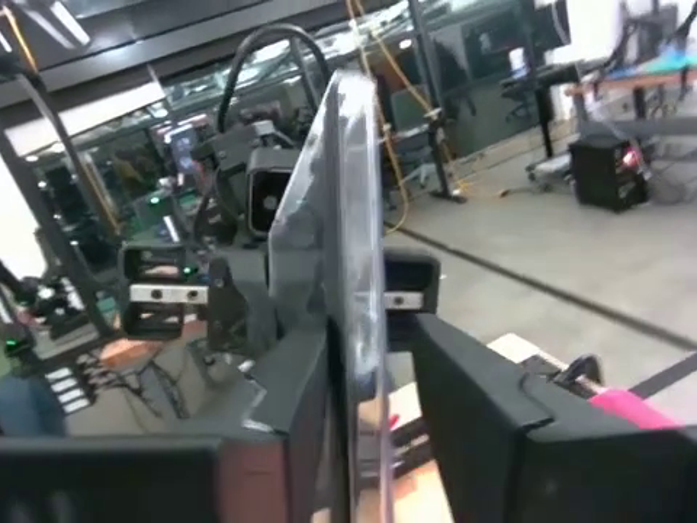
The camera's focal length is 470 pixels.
### I need to know which of the spot at (645, 281) and the spot at (533, 198) is farther from the camera.
The spot at (533, 198)

### What depth does the camera see the spot at (150, 173) at?
Around 14.8 feet

### Camera-to-spot at (163, 70) range?
Around 14.9 feet

### Of the two, the spot at (190, 388) and the spot at (397, 134), which is closest to the camera?
The spot at (190, 388)

### Tell me the distance from the camera to the spot at (636, 294).
Around 7.8 feet

### Using depth, how far is the spot at (636, 294) from the spot at (533, 198)?
Around 6.1 feet

